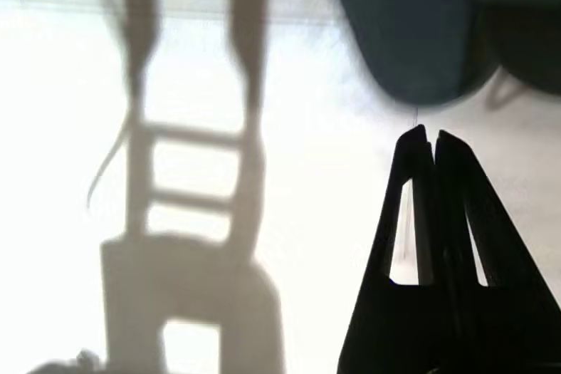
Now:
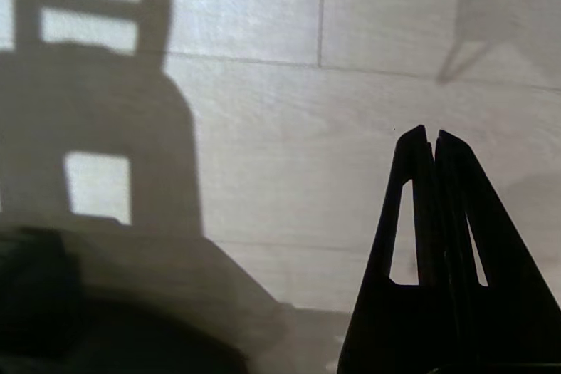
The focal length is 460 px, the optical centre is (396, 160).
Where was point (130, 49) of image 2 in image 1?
[224, 238]
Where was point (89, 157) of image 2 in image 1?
[184, 325]
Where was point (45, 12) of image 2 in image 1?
[152, 206]
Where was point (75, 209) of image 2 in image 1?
[168, 371]
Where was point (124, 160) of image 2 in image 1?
[217, 328]
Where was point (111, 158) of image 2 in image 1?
[205, 326]
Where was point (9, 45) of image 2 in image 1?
[120, 234]
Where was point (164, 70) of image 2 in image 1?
[255, 257]
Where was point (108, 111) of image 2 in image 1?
[203, 289]
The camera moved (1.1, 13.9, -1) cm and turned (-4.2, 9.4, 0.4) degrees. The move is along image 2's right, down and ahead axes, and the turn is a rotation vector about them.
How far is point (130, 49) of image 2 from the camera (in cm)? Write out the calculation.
Same point in image 1: (224, 238)
Lens distortion: small
Corrected for the turn = (224, 238) rotated by (4.2, -9.4, -0.4) degrees = (134, 210)
Shift in y = 210 - 49 = 161 px
Pixels from centre = 210 - 160 = 50 px
Depth = (focal length * move down - pixels from centre * move ahead) / shift = (460 * 13.9 - 50 * (-1)) / 161 = (6394 - (-50)) / 161 = 6444 / 161 = 40.0 cm
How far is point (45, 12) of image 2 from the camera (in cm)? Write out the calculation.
Same point in image 1: (152, 206)
Lens distortion: small
Corrected for the turn = (152, 206) rotated by (4.2, -9.4, -0.4) degrees = (47, 177)
Shift in y = 177 - 12 = 165 px
Pixels from centre = 177 - 160 = 17 px
Depth = (focal length * move down - pixels from centre * move ahead) / shift = (460 * 13.9 - 17 * (-1)) / 165 = (6394 - (-17)) / 165 = 6411 / 165 = 38.9 cm
